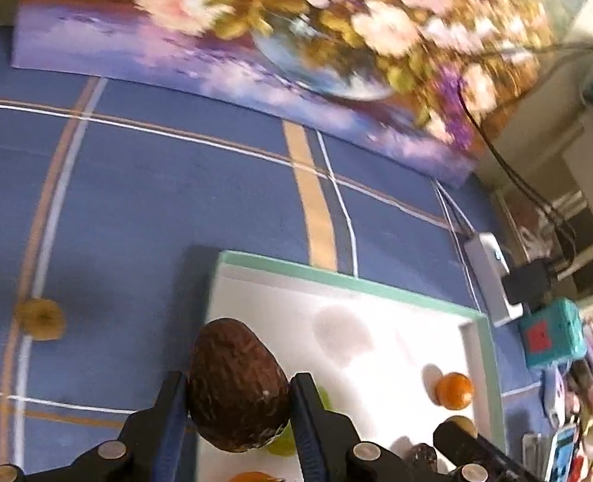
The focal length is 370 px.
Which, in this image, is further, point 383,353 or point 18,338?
point 383,353

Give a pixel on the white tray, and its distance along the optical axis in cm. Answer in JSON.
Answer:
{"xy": [401, 295], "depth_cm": 29.2}

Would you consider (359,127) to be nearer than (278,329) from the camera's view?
No

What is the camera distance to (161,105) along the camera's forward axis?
30.4 centimetres

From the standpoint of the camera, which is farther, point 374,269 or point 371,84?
point 371,84

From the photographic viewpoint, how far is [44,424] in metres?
0.14

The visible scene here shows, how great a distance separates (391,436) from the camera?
0.24 m

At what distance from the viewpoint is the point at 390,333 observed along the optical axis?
29.7 centimetres

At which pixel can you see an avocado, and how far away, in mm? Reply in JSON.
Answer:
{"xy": [237, 387], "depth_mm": 99}

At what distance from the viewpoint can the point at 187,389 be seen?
0.334 feet

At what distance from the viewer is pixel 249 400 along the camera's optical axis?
0.10 m

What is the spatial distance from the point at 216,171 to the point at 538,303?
1.572 ft

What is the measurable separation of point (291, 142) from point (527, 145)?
1.588 feet

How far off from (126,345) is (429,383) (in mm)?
251

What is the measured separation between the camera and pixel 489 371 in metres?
0.32

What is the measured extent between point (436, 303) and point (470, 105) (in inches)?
10.57

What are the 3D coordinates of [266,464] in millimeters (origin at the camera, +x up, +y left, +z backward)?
(-133, 14, -190)

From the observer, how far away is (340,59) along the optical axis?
343mm

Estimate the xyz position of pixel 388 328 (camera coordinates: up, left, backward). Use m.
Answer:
(-0.072, -0.080, -0.298)
